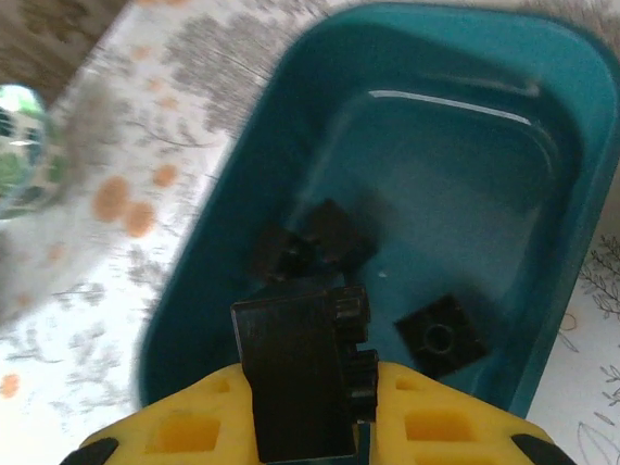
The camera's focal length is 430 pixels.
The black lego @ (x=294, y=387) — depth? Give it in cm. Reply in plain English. From the lens, the black lego @ (x=294, y=387) is about 7.8 centimeters away.
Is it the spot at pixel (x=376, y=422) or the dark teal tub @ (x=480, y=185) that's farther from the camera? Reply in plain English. Of the spot at pixel (x=376, y=422) and the dark teal tub @ (x=480, y=185), the one with the larger depth is the dark teal tub @ (x=480, y=185).
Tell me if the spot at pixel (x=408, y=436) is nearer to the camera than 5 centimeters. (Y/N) N
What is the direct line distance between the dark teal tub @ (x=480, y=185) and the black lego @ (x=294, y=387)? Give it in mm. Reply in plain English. The real-world distance between the dark teal tub @ (x=480, y=185) and the black lego @ (x=294, y=387) is approximately 186 millimeters.
